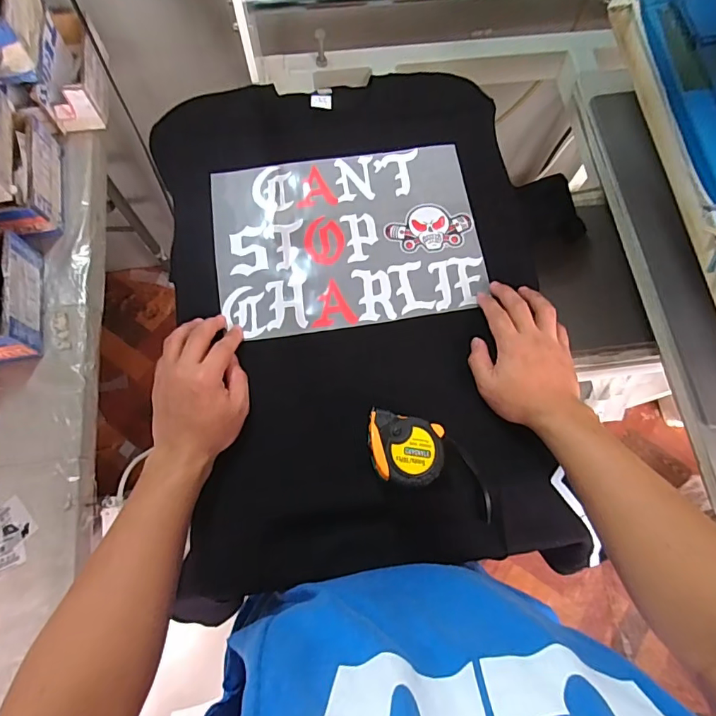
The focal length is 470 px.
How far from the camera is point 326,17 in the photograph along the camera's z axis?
818mm

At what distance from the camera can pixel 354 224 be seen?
55.7 centimetres

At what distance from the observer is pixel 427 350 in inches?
20.48

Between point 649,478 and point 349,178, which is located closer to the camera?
point 649,478

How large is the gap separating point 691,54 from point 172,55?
785mm

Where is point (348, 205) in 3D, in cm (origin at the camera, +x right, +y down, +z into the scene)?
(-1.1, -18.3, 56.5)

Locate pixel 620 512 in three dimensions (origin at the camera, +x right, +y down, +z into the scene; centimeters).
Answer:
(21.1, 12.4, 37.7)

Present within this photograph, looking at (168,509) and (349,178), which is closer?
(168,509)

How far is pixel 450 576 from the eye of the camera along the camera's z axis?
40.9cm

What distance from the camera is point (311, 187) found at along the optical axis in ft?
1.874

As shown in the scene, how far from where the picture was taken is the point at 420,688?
0.268 m

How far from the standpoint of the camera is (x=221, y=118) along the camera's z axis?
60.8cm

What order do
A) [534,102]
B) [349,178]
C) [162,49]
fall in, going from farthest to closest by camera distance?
[534,102] > [162,49] > [349,178]

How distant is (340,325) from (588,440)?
27.0 cm

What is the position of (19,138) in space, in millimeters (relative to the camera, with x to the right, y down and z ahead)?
(-462, -300, 640)

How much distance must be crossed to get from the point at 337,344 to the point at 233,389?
122 mm

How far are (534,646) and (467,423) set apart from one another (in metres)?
0.250

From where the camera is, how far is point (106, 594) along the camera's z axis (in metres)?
0.345

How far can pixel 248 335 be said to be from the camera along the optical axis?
514 mm

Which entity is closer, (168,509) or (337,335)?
(168,509)

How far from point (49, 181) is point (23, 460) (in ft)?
1.289

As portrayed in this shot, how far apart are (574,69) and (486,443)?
0.693 metres

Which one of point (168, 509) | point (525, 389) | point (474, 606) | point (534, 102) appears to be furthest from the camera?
point (534, 102)
